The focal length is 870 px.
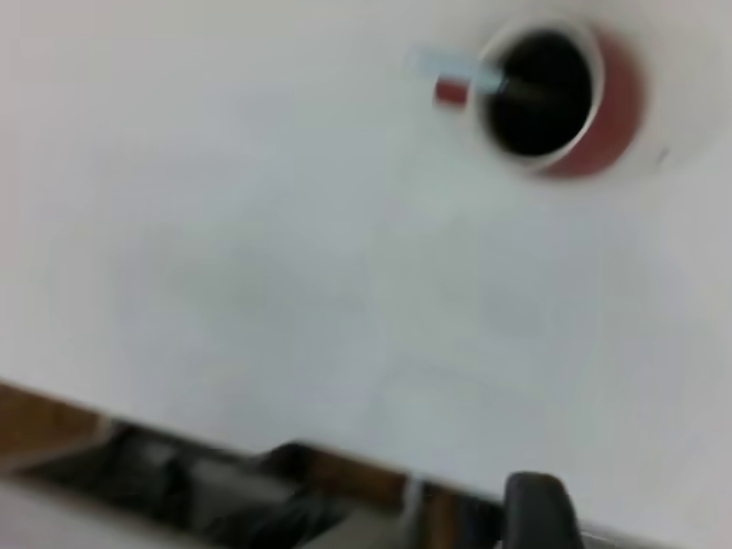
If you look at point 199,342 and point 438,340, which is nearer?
point 438,340

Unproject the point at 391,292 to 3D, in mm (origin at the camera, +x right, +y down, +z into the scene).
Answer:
(19, 13, 654)

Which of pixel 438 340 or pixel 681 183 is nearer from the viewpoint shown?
pixel 681 183

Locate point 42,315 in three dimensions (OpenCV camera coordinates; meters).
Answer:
(-0.311, 0.039, 0.845)

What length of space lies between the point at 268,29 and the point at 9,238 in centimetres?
35.6

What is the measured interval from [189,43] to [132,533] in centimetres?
39.8

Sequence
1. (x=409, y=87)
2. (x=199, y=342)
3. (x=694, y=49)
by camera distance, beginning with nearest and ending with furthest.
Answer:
(x=694, y=49) < (x=409, y=87) < (x=199, y=342)

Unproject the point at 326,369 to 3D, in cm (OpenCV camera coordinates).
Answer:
(-3.1, 7.5, 68.6)

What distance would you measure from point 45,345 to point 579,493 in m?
0.53

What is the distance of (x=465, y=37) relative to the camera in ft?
2.00

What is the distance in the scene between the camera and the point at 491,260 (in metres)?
0.61

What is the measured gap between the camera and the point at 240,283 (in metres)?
0.72

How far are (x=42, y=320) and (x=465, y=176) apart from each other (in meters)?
0.46

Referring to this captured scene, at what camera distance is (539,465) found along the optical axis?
0.60 metres

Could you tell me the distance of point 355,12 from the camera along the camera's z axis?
65.1 centimetres

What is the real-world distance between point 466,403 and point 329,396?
0.386 feet

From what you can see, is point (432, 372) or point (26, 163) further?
point (26, 163)

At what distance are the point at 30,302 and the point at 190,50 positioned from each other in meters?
0.30

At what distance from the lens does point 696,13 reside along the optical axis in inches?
20.97

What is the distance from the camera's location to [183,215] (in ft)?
2.46

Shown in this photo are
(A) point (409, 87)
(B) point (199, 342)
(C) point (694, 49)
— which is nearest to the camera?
(C) point (694, 49)

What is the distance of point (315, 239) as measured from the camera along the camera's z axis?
0.68 m

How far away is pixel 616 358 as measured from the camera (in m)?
0.57
